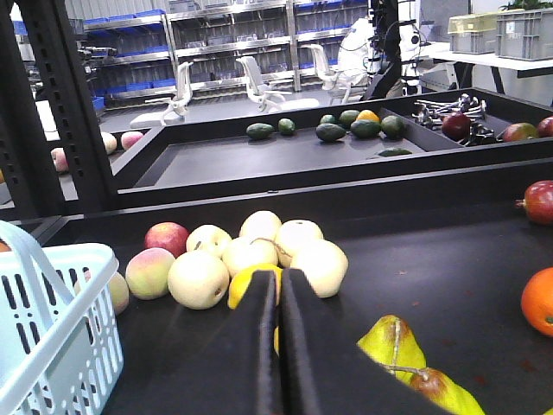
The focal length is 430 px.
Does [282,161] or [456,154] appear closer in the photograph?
[456,154]

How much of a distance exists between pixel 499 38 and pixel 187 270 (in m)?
2.329

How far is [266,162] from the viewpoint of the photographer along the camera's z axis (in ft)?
4.108

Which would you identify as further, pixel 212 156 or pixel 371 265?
pixel 212 156

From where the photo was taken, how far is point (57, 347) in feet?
1.150

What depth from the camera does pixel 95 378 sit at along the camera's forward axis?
44.1 centimetres

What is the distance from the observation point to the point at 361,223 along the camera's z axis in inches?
31.96

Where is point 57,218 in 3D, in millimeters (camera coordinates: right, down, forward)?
(-430, 48, 855)

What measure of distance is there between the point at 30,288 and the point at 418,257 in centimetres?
53.4

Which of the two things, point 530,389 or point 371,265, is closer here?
point 530,389

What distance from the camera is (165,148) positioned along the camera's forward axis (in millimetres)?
1532

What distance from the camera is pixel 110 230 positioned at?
2.748 feet

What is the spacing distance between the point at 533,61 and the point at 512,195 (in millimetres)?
1578

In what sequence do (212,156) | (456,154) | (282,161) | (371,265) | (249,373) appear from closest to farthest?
1. (249,373)
2. (371,265)
3. (456,154)
4. (282,161)
5. (212,156)

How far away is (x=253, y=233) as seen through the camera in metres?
0.696

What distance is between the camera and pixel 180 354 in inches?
21.06

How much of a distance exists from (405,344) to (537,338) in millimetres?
192

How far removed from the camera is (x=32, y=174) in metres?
0.862

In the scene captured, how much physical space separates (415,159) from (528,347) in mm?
498

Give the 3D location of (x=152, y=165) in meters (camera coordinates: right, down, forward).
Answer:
(-0.381, -0.088, 1.335)

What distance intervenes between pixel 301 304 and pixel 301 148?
1.268m

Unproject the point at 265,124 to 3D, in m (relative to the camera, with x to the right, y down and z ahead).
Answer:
(-0.033, -0.246, 1.523)

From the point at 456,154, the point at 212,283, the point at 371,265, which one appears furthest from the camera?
the point at 456,154
